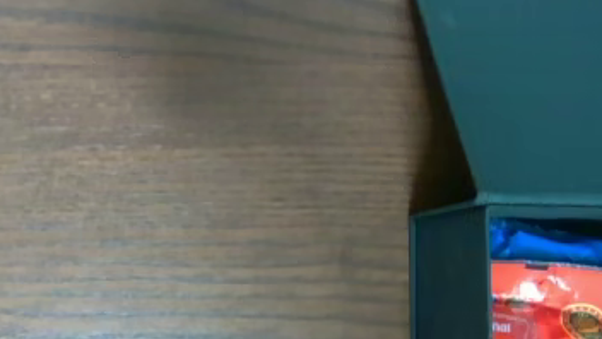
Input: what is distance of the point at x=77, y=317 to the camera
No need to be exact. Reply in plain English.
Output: Depth: 12 inches.
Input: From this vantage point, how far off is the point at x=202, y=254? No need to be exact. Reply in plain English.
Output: Estimated at 12 inches.
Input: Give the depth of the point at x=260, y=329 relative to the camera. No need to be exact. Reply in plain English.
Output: I'd say 12 inches.
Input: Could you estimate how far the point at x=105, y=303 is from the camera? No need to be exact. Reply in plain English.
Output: 12 inches.
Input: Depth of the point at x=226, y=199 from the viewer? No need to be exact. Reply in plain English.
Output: 13 inches or so.
